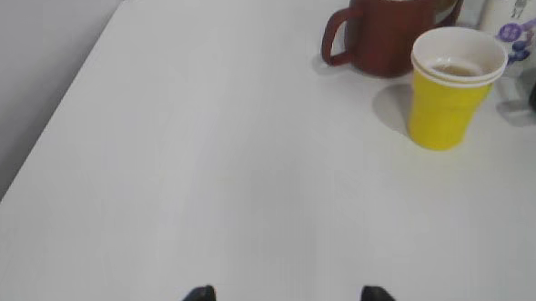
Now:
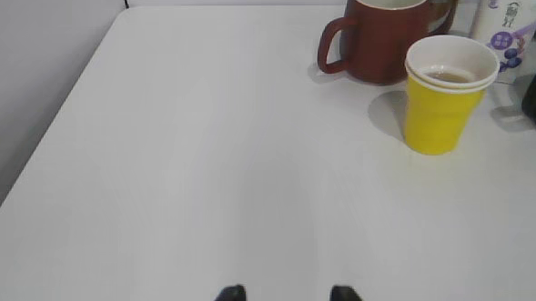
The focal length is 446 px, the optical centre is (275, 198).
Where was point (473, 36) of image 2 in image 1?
[481, 28]
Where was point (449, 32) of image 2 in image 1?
[456, 23]
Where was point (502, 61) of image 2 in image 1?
[510, 54]
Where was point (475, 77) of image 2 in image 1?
[482, 71]
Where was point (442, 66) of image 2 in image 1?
[449, 59]
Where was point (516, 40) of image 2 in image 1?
[524, 32]
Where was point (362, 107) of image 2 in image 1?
[366, 101]
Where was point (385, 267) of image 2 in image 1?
[388, 265]
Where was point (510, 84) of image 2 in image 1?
[517, 77]
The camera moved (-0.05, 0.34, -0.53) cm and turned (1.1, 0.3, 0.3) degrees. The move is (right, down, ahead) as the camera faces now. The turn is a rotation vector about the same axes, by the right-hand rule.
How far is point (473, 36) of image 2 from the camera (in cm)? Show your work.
Match in image 1: (481, 28)
Lens distortion: small
Without the rotation = (481, 28) rotated by (-1.1, -0.3, -0.3) degrees = (476, 37)
Shift in x = 476 − 473 = 3 px, too small to triangulate
Estimated depth ≈ 45.9 cm
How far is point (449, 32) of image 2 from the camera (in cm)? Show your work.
Match in image 1: (456, 23)
Lens distortion: small
Without the rotation = (456, 23) rotated by (-1.1, -0.3, -0.3) degrees = (451, 32)
Shift in x = 451 − 449 = 2 px, too small to triangulate
Estimated depth ≈ 54.9 cm
